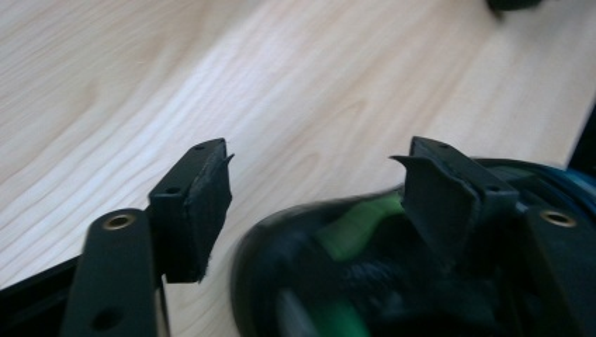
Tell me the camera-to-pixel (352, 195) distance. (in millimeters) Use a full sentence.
From the viewpoint of this photo, pixel (352, 195) is 168 mm away.
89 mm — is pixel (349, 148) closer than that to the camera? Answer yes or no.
no
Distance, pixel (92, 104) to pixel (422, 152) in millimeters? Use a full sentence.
The actual distance between pixel (92, 104) and pixel (422, 152) is close to 178 mm.
